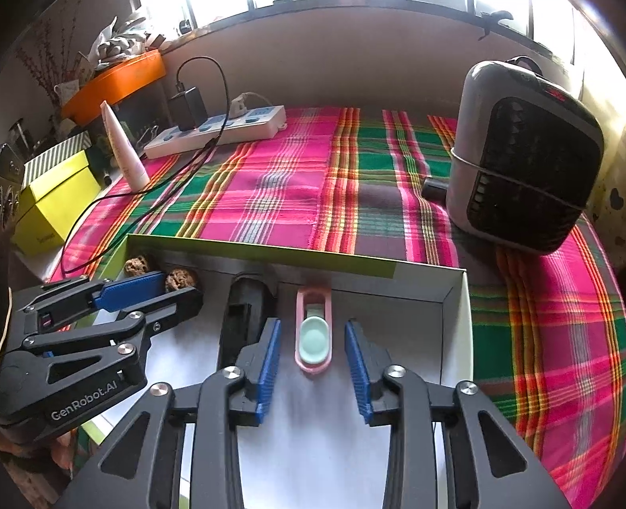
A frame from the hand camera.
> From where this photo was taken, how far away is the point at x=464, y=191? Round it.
14 centimetres
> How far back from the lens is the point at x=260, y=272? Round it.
14 centimetres
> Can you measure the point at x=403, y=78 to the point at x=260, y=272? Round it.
43 centimetres
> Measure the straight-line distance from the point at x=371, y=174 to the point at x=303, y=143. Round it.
10 centimetres
